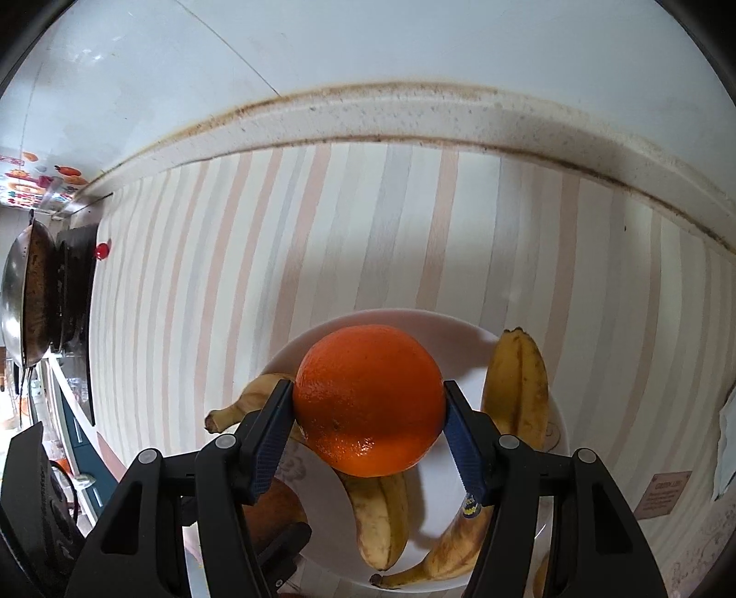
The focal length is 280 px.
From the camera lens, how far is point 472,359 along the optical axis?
0.133 metres

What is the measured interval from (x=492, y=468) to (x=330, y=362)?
0.064m

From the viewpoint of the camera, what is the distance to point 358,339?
10.4 centimetres

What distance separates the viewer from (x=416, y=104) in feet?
0.426

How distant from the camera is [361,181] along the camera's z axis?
177 mm

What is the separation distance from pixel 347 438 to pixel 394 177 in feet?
0.512

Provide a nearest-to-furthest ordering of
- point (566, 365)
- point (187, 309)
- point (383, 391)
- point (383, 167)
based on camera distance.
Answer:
1. point (383, 391)
2. point (566, 365)
3. point (383, 167)
4. point (187, 309)

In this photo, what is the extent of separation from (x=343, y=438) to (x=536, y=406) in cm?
7.7

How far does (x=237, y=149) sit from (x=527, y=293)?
0.262 meters

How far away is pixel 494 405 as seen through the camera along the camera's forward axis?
10.4 centimetres

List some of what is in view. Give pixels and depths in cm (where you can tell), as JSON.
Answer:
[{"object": "orange", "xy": [368, 400], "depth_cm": 9.1}, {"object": "apple", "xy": [275, 511], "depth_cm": 11.6}, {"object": "wok", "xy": [27, 294]}]

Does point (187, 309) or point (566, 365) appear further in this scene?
point (187, 309)

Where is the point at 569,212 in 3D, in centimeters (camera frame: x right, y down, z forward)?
(12.8, -6.3, 13.6)

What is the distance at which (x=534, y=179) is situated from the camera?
0.469 feet

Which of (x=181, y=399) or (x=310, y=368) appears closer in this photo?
(x=310, y=368)

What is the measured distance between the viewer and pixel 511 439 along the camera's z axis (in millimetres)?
72

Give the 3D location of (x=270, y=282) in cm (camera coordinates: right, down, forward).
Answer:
(-6.9, -2.2, 19.7)

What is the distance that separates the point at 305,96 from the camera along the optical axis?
5.71 inches
